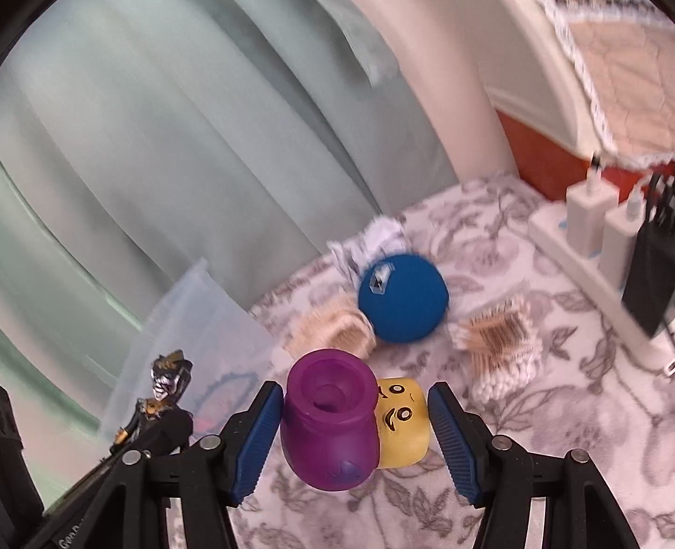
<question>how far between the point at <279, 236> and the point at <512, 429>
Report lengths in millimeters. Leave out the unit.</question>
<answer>401</answer>
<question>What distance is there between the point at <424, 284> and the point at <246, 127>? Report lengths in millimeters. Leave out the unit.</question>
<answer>274</answer>
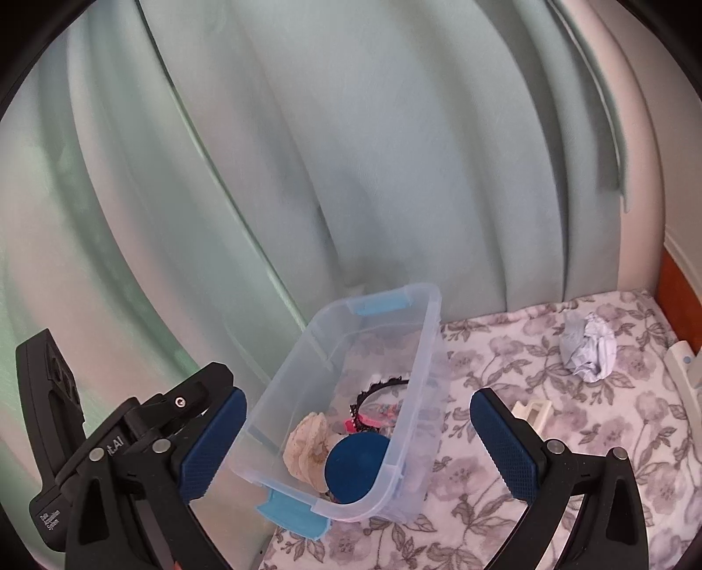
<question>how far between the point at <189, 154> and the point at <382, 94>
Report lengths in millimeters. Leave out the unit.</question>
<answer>307</answer>
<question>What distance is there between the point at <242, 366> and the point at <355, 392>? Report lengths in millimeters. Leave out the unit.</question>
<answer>206</answer>
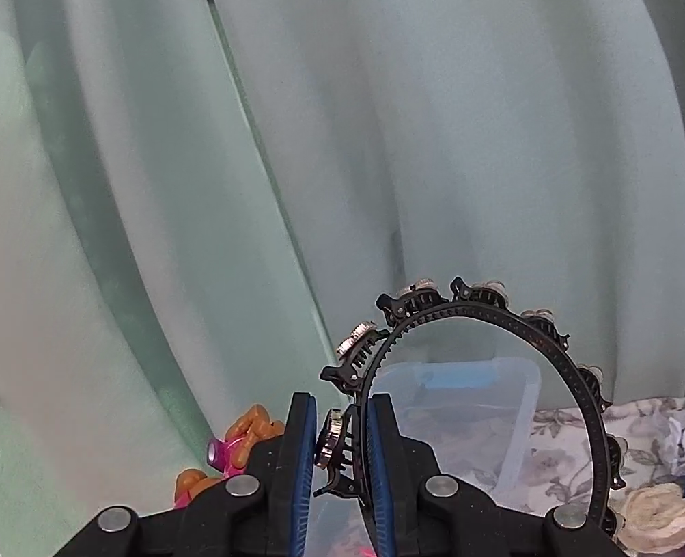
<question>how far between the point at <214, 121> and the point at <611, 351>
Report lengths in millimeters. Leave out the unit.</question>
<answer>553</answer>
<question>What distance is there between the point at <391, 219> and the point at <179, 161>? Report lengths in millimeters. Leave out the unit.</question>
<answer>255</answer>
